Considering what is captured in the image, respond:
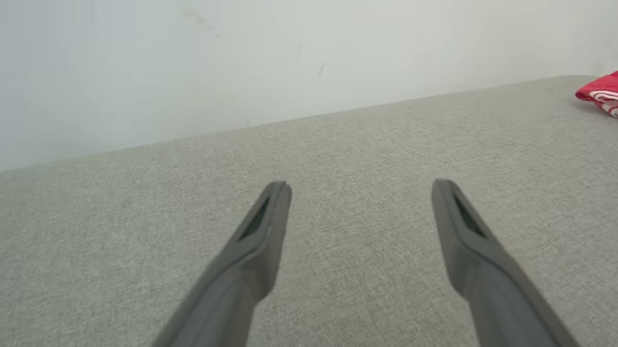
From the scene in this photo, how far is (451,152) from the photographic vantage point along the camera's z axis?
28.9 cm

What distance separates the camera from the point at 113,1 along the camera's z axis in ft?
1.372

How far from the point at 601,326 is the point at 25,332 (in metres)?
0.267

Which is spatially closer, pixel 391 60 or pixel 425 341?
pixel 425 341

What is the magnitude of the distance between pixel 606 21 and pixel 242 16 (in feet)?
2.747

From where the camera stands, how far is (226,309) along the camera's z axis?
0.232 ft

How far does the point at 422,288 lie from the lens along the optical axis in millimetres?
183

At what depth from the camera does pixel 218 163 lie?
297 millimetres

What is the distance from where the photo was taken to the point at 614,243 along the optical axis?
0.648 ft

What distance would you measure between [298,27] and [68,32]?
277 millimetres

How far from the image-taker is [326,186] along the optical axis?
10.14 inches

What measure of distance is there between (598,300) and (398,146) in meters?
0.174

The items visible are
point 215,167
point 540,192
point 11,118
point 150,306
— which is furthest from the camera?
point 11,118

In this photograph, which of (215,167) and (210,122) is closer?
(215,167)

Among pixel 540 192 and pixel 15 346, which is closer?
pixel 15 346

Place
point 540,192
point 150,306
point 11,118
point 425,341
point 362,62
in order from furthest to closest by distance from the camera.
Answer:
point 362,62, point 11,118, point 540,192, point 150,306, point 425,341

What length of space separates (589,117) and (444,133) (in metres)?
0.178

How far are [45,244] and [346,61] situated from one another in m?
0.451

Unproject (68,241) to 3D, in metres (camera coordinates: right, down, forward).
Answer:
(-0.140, 0.039, 0.226)

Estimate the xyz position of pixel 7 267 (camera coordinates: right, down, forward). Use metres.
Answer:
(-0.163, 0.051, 0.212)

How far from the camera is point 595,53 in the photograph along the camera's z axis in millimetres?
761

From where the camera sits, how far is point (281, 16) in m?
0.489

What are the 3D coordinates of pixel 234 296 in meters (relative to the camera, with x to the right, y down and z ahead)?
(-0.014, 0.023, 0.073)
